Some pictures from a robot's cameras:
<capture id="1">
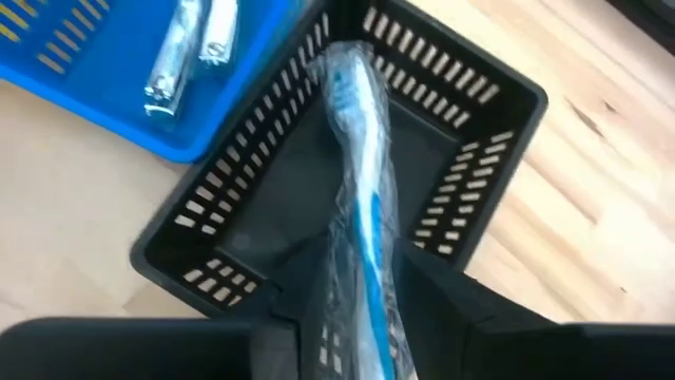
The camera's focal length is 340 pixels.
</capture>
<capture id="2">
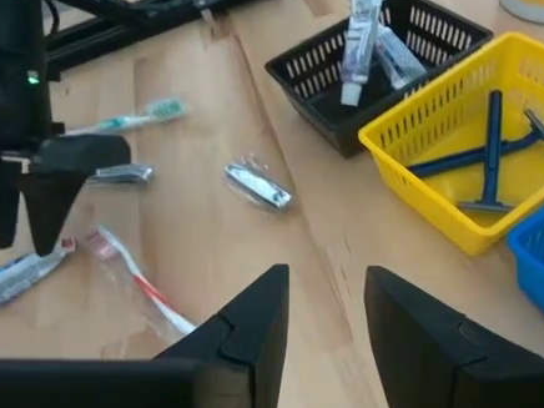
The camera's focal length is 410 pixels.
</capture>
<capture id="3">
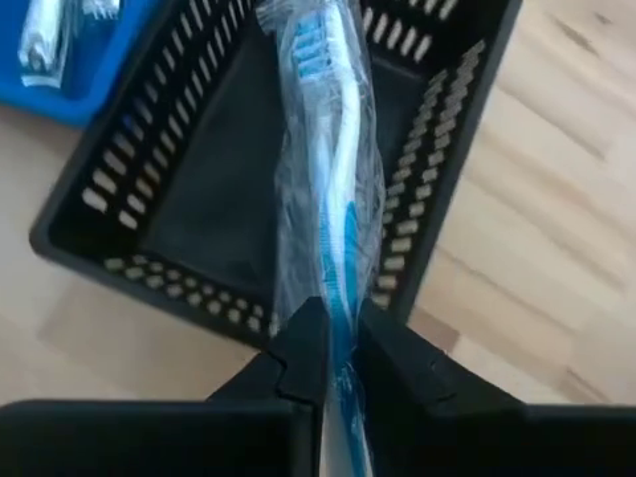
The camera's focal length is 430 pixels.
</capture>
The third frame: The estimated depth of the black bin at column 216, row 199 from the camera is 18 centimeters.
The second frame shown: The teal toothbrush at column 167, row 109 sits 44 centimeters from the camera.
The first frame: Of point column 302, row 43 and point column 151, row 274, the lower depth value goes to point column 151, row 274.
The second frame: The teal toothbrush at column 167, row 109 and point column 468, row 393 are 43 centimeters apart.
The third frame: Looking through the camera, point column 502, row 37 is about 15 centimeters away.
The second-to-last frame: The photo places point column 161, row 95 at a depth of 47 centimeters.
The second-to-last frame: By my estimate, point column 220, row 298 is 30 centimeters from the camera.
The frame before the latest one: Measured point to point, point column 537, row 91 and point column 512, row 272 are 15 centimeters apart.
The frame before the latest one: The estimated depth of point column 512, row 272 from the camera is 25 centimeters.
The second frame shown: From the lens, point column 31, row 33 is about 29 centimeters away.
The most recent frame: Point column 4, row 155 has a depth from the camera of 18 centimeters.
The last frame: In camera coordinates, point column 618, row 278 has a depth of 21 centimeters.
